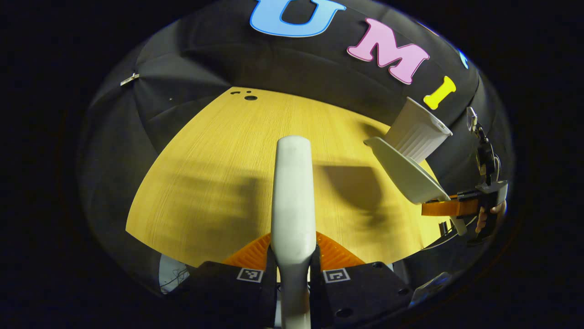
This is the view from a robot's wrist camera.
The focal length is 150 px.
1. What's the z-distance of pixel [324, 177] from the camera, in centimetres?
Approximately 32.0 centimetres.
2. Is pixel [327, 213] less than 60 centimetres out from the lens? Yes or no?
yes
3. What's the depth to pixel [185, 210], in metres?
0.194 metres from the camera.
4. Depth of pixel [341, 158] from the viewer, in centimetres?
It's about 37.8 centimetres away.
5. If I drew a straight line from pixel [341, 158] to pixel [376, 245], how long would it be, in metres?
About 0.263 metres apart.
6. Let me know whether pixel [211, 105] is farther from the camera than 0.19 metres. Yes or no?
yes
